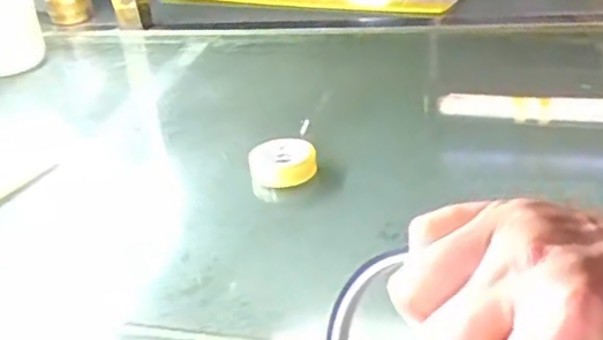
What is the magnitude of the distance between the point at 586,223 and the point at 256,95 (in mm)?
396

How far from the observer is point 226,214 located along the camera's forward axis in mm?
436

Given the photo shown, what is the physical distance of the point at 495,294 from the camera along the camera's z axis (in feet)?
0.678

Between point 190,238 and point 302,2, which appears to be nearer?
point 190,238

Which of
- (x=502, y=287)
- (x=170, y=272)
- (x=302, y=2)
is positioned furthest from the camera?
(x=302, y=2)

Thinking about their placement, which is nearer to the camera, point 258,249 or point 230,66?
point 258,249

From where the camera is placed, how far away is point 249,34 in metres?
0.734

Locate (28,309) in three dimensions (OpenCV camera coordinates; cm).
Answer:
(-14.7, 7.5, 37.2)

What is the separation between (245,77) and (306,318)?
12.99 inches

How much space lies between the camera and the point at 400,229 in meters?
0.400

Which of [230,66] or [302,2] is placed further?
[302,2]

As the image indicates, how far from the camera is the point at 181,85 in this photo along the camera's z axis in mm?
618

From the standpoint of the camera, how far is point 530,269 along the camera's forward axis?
0.670ft

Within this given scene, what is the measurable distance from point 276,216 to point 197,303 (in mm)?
97

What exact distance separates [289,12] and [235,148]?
0.337 meters

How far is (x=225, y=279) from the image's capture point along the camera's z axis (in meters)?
0.372

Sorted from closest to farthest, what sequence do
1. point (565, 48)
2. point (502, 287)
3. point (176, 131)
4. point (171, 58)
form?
1. point (502, 287)
2. point (176, 131)
3. point (565, 48)
4. point (171, 58)

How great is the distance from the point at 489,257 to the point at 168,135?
0.362 meters

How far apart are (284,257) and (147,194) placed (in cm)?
10.9

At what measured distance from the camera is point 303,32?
2.390 ft

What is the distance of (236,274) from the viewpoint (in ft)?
1.231

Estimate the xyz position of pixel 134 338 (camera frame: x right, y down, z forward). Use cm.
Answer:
(-8.2, 8.3, 34.2)

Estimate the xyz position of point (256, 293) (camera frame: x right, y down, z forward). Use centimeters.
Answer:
(-2.3, 6.4, 36.1)
